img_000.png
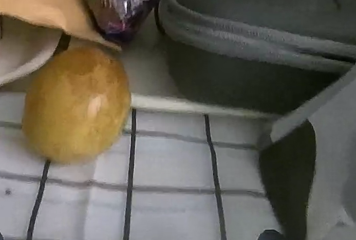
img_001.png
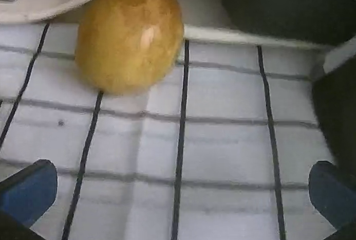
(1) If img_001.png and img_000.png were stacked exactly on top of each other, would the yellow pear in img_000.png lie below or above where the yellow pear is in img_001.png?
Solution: below
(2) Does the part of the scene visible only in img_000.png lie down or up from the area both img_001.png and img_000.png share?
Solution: up
